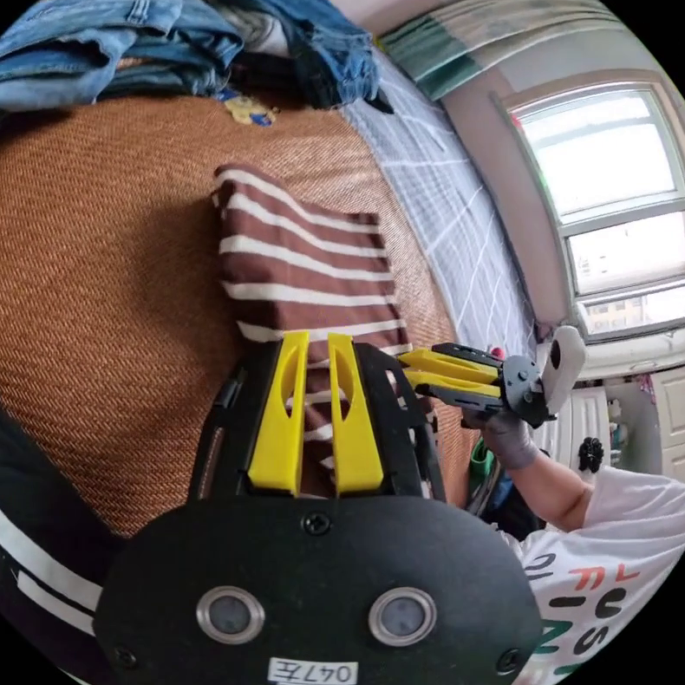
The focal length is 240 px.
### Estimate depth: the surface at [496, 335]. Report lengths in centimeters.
It's 111.3 centimeters away.

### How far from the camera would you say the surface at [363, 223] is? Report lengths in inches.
I'd say 14.9 inches.

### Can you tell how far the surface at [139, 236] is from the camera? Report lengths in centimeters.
Close to 16.3 centimeters.

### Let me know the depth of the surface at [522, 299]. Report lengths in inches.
Looks like 83.6 inches.

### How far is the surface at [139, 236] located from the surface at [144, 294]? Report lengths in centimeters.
About 5.8 centimeters, straight-line.

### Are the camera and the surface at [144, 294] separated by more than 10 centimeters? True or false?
true

